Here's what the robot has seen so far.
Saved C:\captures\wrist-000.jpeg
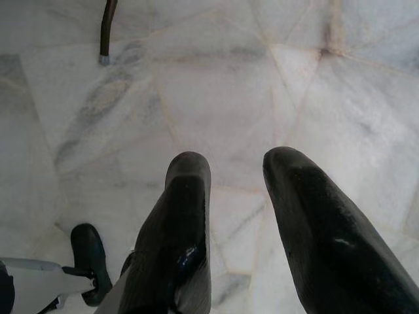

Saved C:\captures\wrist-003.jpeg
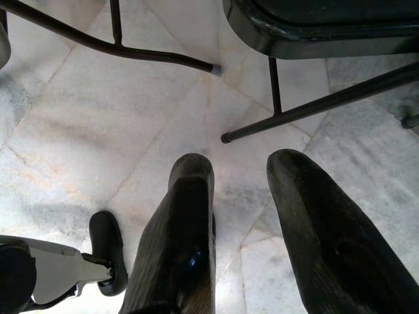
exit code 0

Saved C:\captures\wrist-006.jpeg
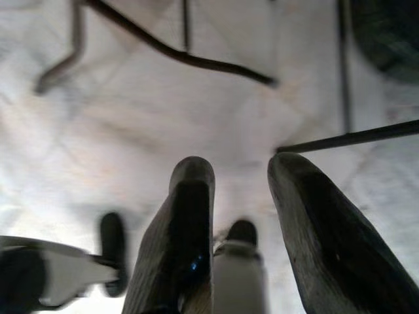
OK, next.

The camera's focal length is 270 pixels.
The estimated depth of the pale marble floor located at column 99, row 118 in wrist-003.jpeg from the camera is 66.3 centimetres.
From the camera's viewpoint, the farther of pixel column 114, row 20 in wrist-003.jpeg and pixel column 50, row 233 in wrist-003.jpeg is pixel column 50, row 233 in wrist-003.jpeg.
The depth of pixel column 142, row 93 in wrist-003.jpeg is 66.5 centimetres.
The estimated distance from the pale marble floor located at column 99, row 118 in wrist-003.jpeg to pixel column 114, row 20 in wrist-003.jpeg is 23.9 centimetres.
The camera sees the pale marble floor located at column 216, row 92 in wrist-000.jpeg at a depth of 66.1 centimetres.
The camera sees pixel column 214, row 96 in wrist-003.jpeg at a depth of 65.4 centimetres.
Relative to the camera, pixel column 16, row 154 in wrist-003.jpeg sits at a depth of 66.7 centimetres.
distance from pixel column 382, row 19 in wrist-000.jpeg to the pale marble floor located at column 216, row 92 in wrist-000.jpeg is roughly 45.8 centimetres
